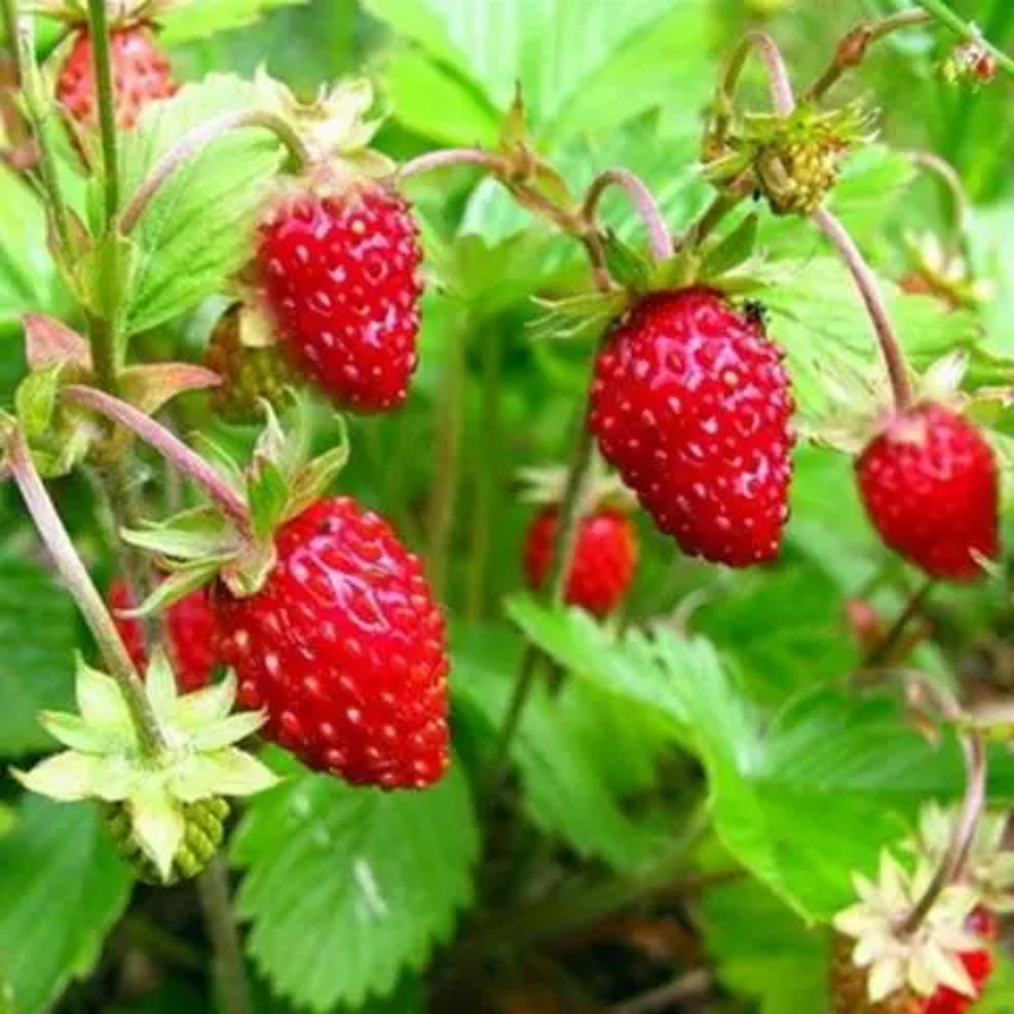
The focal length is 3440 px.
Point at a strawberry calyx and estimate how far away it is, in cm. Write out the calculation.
Location: (144, 774)
Opposite edges: (15, 772), (275, 780)
Apparent size = sqrt((275 - 15)**2 + (780 - 772)**2) = 260 px
Actual size ~ 1.5 cm
Distance from the camera = focal length * actual size / apparent size = 3440 * 1.5 / 260 = 19.8 cm
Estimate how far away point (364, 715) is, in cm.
20.6
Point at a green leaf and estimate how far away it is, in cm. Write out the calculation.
Location: (195, 199)
Opposite edges: (163, 322), (229, 77)
Apparent size = sqrt((229 - 163)**2 + (322 - 77)**2) = 254 px
Actual size ~ 1.6 cm
Distance from the camera = focal length * actual size / apparent size = 3440 * 1.6 / 254 = 21.7 cm
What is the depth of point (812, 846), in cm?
24.3
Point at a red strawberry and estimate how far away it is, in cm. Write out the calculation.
Location: (345, 651)
Opposite edges: (294, 518), (396, 786)
Apparent size = sqrt((396 - 294)**2 + (786 - 518)**2) = 287 px
Actual size ~ 1.7 cm
Distance from the camera = focal length * actual size / apparent size = 3440 * 1.7 / 287 = 20.4 cm
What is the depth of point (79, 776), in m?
0.198
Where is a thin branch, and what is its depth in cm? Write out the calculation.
Location: (871, 305)
Opposite edges: (824, 208), (911, 404)
Apparent size = sqrt((911 - 824)**2 + (404 - 208)**2) = 214 px
Actual size ~ 1.4 cm
Distance from the camera = focal length * actual size / apparent size = 3440 * 1.4 / 214 = 22.5 cm
